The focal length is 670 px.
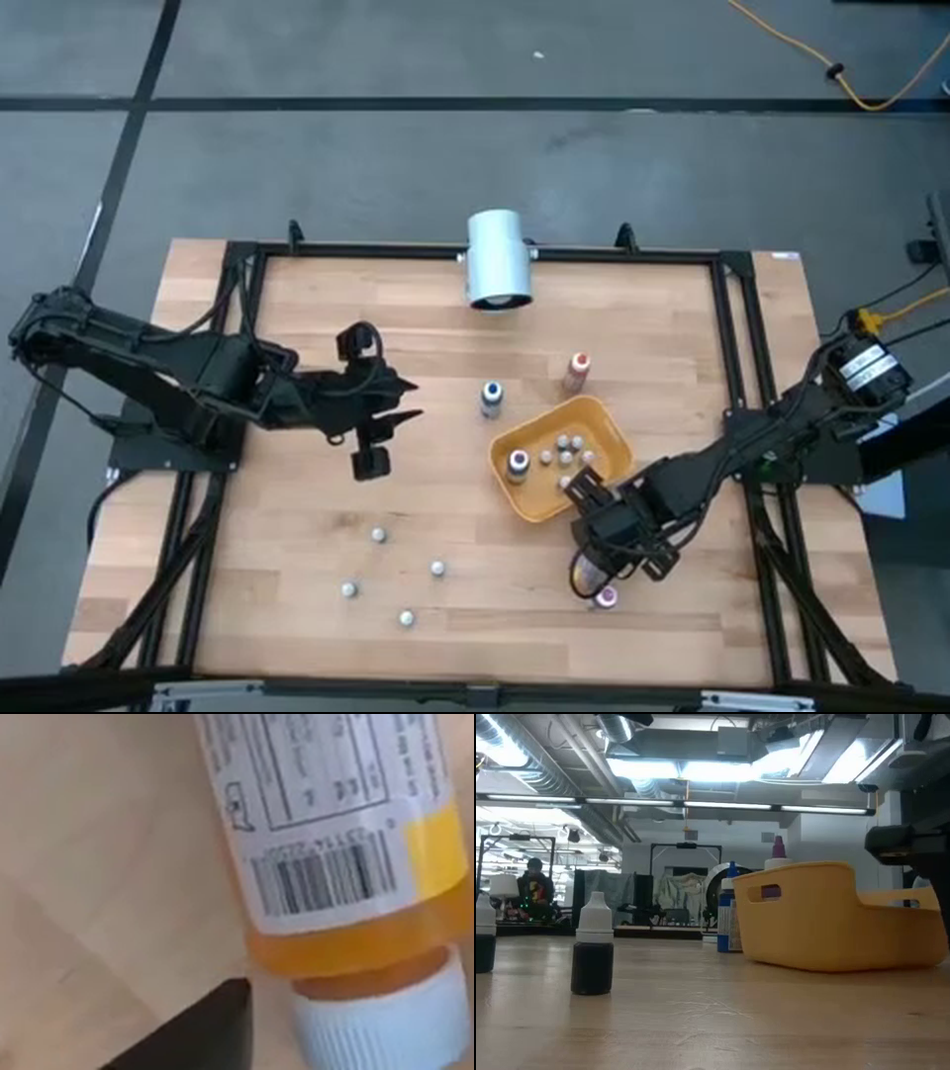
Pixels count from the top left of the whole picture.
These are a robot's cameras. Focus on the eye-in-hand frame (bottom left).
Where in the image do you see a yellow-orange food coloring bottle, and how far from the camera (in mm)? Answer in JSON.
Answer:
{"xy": [319, 760], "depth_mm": 86}

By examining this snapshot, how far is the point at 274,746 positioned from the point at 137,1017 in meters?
0.061

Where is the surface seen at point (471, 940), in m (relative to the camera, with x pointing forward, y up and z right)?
(0.121, -0.009, 0.043)

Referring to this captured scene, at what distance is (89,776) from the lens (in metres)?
0.118

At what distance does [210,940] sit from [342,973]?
0.036 meters

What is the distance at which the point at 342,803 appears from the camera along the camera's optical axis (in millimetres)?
86

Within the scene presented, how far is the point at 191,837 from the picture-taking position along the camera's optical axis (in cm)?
11.9

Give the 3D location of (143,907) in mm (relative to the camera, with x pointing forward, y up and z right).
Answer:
(122, -3, -16)

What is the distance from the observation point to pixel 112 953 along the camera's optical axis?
123 mm

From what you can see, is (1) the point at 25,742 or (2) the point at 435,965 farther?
(1) the point at 25,742

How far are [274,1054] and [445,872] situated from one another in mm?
54

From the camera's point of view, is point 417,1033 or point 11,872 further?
point 11,872

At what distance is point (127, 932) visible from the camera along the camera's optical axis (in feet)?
0.402

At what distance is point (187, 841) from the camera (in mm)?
119

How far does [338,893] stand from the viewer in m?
0.088

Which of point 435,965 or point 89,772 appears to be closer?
point 435,965

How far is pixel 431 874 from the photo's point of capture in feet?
0.292

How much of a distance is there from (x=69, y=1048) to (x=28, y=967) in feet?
0.055
